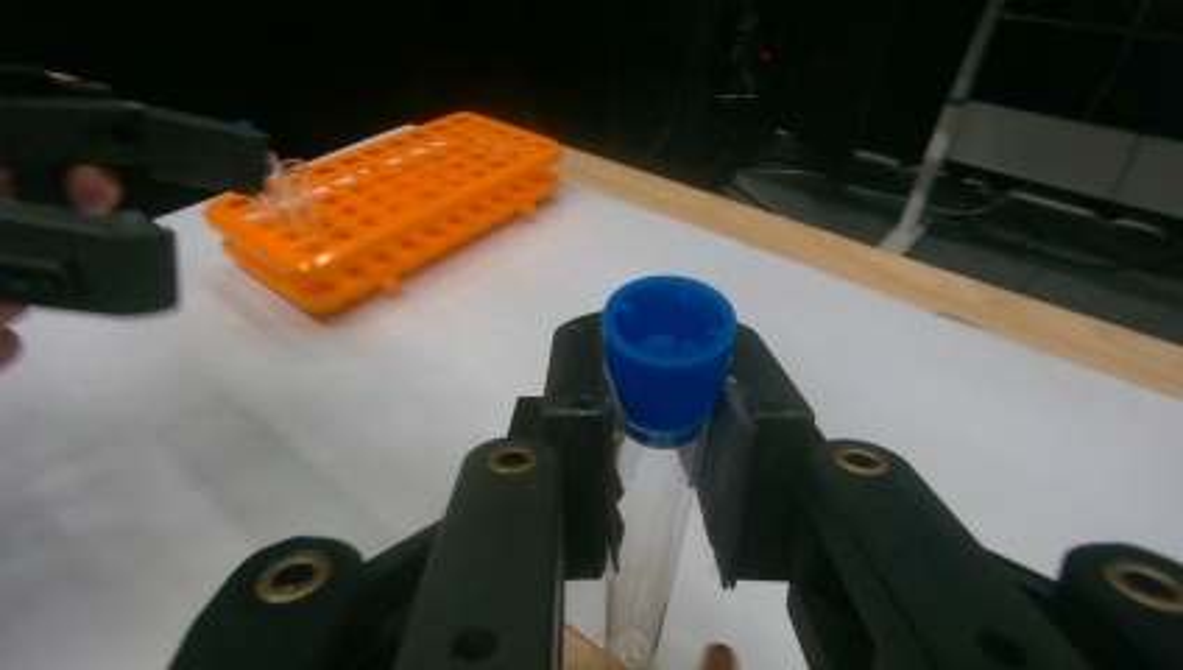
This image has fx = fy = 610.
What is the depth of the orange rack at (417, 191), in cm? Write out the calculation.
Real size ≈ 24.3 cm
Opposite edges: (244, 267), (558, 150)
Size in the image = sqrt((558 - 244)^2 + (267 - 150)^2) = 335 px
Distance from the camera = focal length * real size / size in the image = 610 * 24.3 / 335 = 44.2 cm
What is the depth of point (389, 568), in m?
0.063
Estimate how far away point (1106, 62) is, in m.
1.431
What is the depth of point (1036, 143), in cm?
141.0
